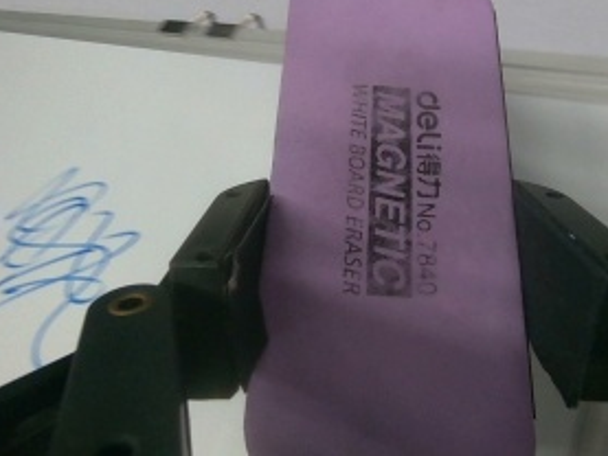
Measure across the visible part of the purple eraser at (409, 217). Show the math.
Actual size ~ 4.5 cm
Edges: (271, 217), (512, 217)
Size in pixels = 512 - 271 = 241 px
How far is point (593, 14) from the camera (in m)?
0.18
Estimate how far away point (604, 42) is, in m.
0.17
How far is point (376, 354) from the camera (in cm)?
8.2
